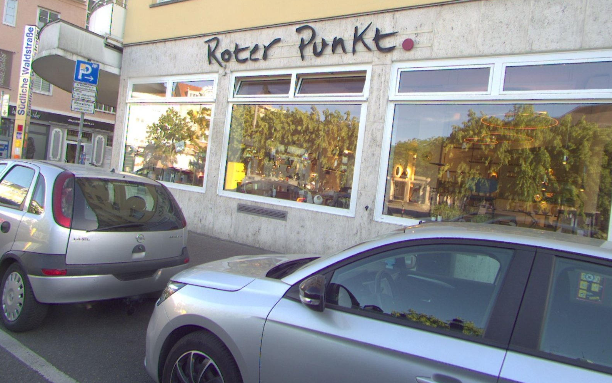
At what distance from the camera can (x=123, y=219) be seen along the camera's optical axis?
369cm

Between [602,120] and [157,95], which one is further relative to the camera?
[157,95]

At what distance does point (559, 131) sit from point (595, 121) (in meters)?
3.75

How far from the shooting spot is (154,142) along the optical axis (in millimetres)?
10948

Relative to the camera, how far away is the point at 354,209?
6.66m

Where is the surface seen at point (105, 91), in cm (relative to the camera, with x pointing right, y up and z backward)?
(-681, 326, -1290)

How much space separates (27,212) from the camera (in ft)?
11.0

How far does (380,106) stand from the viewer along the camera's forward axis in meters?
6.44

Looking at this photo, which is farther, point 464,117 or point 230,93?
point 464,117

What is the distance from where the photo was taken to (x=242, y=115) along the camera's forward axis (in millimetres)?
8606

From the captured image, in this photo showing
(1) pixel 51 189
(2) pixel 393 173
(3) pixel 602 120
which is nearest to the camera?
(1) pixel 51 189

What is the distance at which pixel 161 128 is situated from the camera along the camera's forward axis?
1107 cm

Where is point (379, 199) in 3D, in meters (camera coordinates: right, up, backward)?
(1.24, -0.12, -6.42)

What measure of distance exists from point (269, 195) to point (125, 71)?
16.8 feet

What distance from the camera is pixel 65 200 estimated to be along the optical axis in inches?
132

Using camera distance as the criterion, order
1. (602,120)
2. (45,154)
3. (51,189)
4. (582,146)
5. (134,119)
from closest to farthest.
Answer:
(51,189) < (602,120) < (134,119) < (582,146) < (45,154)

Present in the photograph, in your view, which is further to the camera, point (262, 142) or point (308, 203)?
point (262, 142)

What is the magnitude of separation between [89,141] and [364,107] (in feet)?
83.9

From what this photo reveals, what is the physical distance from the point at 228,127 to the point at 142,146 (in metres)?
3.77

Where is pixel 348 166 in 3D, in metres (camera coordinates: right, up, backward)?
(3.08, 1.77, -27.37)

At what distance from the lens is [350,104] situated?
6770 millimetres

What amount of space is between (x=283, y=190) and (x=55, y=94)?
68.7 feet

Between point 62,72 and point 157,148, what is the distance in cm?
374
